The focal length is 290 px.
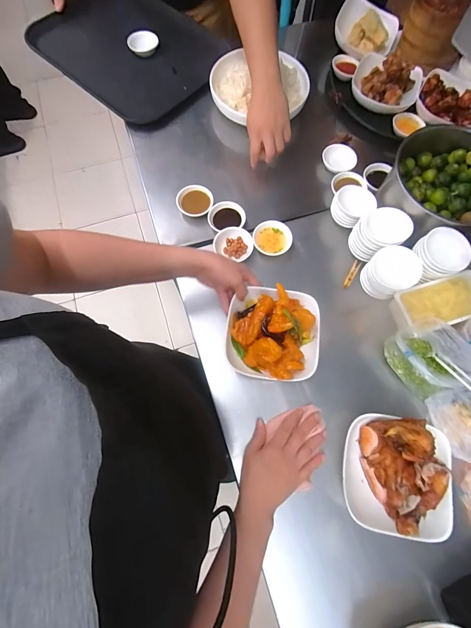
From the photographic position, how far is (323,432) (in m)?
0.436

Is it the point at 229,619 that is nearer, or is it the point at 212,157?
the point at 229,619

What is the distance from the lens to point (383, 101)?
664mm

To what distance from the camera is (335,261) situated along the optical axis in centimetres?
58.0

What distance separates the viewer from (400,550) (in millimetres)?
488

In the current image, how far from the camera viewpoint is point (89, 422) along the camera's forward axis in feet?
0.563

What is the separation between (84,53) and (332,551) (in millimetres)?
1265

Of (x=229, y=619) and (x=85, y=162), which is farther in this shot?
(x=85, y=162)

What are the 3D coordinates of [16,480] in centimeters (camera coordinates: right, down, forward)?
(-10.5, 8.0, 13.7)

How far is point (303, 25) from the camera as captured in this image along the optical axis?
2.702ft

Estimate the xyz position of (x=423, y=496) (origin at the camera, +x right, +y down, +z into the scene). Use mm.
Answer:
(254, 246, 386)

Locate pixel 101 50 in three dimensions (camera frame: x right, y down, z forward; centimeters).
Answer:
(-33.8, -66.5, 72.1)

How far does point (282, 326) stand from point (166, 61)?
771 millimetres

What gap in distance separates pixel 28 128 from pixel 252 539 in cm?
232.5

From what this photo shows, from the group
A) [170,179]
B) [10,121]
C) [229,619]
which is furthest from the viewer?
[10,121]

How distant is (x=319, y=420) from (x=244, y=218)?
39.4 cm

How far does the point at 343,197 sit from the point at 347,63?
434mm

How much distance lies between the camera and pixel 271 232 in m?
0.557

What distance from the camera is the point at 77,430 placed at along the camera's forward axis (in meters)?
0.164

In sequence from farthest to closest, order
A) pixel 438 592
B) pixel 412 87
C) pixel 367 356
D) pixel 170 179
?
pixel 412 87
pixel 170 179
pixel 367 356
pixel 438 592

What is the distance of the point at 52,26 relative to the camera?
718mm

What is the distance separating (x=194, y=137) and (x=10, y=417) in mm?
705
